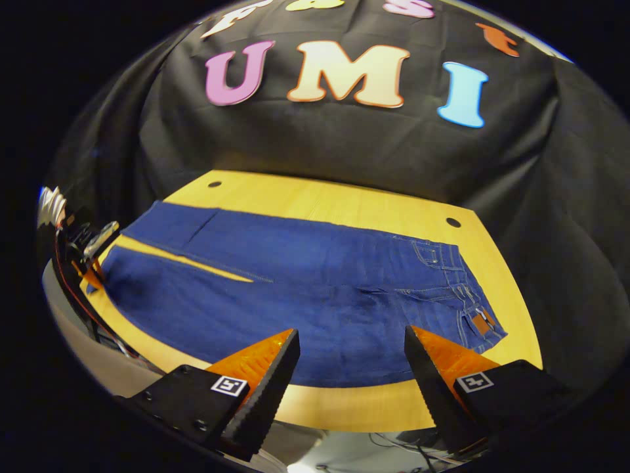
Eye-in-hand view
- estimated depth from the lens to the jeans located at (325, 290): 12.2 inches
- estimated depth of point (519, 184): 22.2 inches
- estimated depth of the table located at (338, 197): 26.4 inches
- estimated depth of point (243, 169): 32.8 inches
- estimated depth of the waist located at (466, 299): 10.7 inches
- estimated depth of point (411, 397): 6.3 inches
